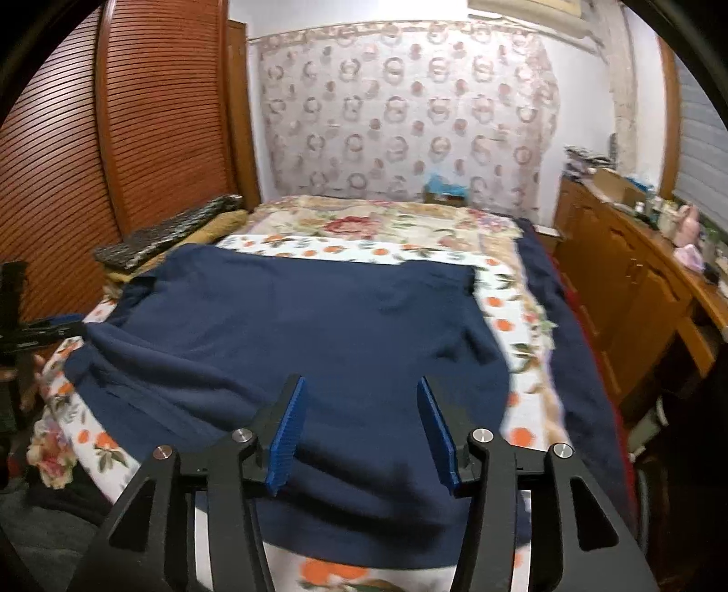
What's the depth to point <215, 130>?
1) 4617 mm
2) 9847 mm
3) 1015 mm
4) 2164 mm
3)
Tell me whether point <442, 130> is closer to the camera than point <324, 274>.
1) No
2) Yes
1)
Of point <168, 216> and point <536, 175>, which has the smaller depth?
1) point <536, 175>
2) point <168, 216>
2)
Point <561, 249> and point <224, 308>: which one is nearer to the camera?
1) point <561, 249>
2) point <224, 308>
2)
distance from point <536, 175> to point <224, 308>?
1) 1011 mm
2) 2073 mm
3) 4250 mm
2)
